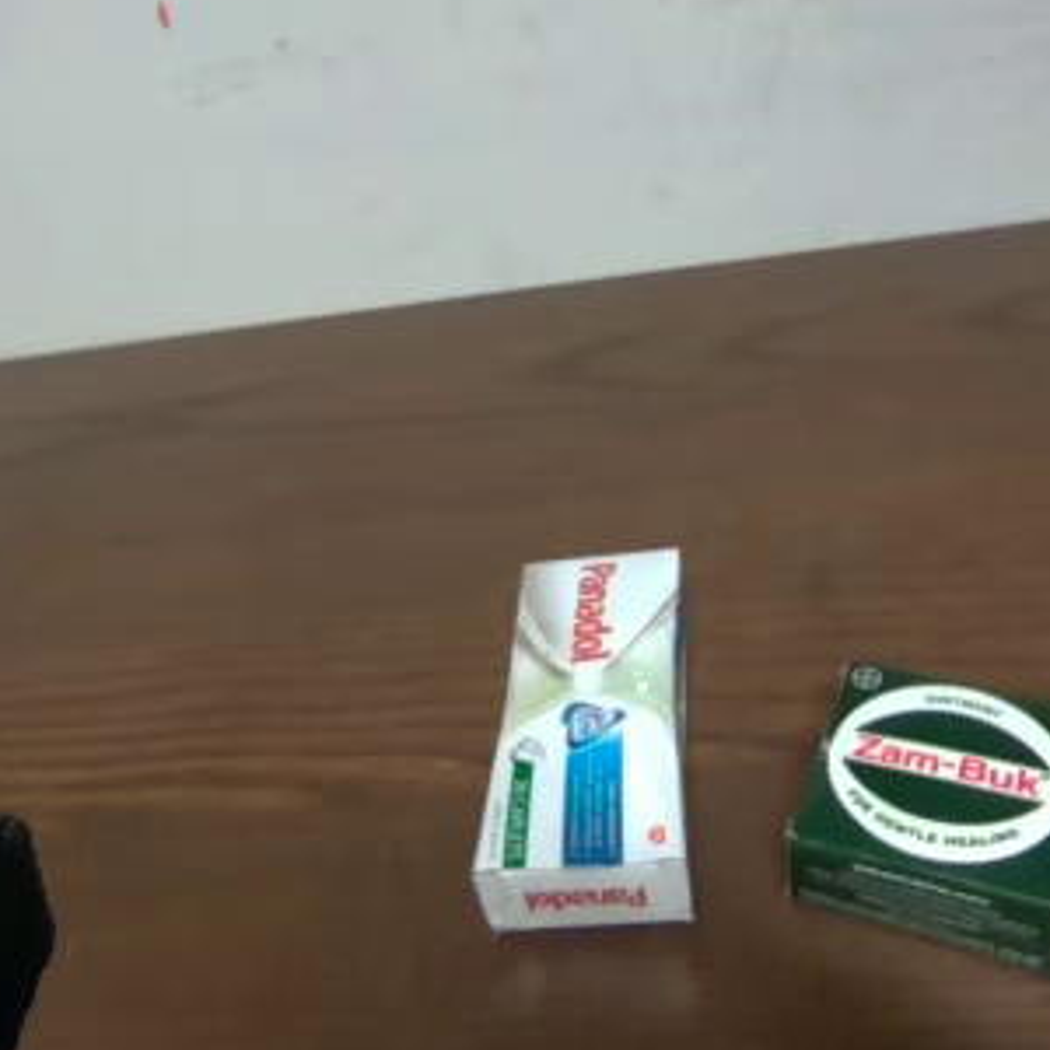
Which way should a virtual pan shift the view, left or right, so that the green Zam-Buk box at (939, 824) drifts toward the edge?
Left.
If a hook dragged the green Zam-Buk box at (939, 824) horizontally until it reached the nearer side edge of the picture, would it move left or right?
Right.
